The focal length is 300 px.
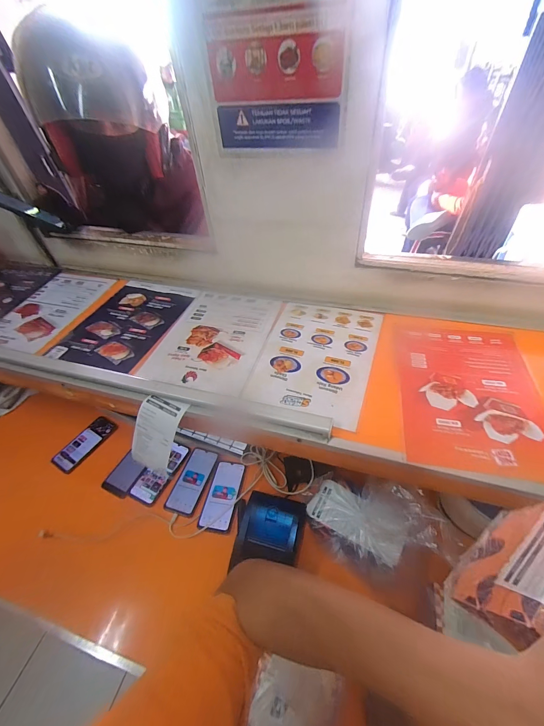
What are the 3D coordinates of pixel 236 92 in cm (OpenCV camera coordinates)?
(-5.5, -42.3, 48.9)

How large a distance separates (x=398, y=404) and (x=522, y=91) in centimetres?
216.2

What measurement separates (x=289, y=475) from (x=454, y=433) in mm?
399

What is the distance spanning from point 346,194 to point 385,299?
263mm

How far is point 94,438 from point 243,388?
0.631 metres

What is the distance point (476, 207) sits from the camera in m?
1.965

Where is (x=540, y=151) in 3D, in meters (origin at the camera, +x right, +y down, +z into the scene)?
(1.512, -1.183, 1.689)

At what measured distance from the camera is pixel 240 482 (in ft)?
2.489

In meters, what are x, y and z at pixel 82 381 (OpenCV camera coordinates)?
(-0.356, 0.037, 0.576)

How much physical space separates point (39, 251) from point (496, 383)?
116.2 centimetres

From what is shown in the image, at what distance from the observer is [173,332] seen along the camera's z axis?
0.650 metres

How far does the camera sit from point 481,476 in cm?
37.7

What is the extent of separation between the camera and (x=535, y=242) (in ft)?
5.332

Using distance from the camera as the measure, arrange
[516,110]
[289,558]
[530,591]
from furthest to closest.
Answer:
1. [516,110]
2. [289,558]
3. [530,591]

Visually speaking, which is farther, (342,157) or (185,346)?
(185,346)

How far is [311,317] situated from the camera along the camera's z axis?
0.637 m

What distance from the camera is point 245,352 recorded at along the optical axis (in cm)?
58.5

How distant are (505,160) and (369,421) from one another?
220.4 centimetres

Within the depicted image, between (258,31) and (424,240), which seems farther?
(424,240)

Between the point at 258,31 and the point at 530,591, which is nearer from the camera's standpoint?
the point at 530,591

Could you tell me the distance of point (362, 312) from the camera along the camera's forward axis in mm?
638

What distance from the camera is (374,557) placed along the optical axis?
53.7 cm

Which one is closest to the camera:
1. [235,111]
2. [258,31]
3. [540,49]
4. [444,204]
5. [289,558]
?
[258,31]
